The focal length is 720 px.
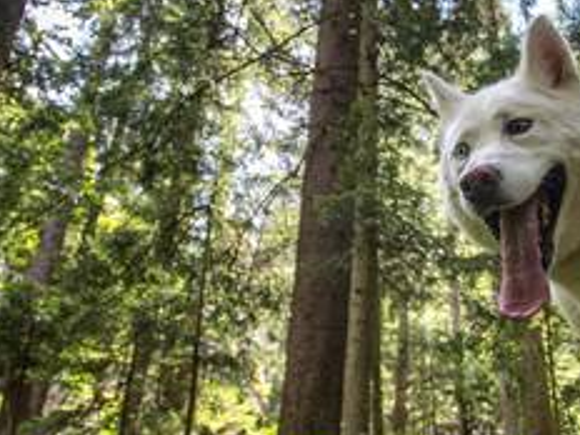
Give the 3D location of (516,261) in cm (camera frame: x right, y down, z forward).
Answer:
(83, 16, 251)

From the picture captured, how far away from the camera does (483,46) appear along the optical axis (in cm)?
1151

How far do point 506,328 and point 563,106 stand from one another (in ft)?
30.4

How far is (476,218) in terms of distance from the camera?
281 cm

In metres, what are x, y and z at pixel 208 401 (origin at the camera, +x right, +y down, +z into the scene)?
(-1.60, 3.85, 15.23)

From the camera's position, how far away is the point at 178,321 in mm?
10982

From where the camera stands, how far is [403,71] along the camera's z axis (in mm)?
11474

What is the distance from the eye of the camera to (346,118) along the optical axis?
1072 centimetres

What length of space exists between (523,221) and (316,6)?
1222cm

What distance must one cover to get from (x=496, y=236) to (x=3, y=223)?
37.5 ft

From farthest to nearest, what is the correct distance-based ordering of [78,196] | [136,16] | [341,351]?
[136,16]
[78,196]
[341,351]

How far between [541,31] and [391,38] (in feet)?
26.1

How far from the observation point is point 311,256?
1063 cm

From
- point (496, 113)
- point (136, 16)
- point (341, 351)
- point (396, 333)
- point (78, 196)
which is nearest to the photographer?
point (496, 113)

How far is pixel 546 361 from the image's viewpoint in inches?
448

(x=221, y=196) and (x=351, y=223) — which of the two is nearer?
(x=351, y=223)

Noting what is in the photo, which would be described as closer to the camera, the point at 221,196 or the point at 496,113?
the point at 496,113

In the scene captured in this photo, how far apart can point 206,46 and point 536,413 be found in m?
7.87

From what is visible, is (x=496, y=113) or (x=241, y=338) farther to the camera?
(x=241, y=338)

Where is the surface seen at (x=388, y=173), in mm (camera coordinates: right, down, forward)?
(1445, -613, 10136)

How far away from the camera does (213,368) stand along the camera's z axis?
1305 centimetres

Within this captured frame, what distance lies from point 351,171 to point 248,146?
690 centimetres

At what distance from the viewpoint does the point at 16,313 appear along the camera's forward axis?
10303mm
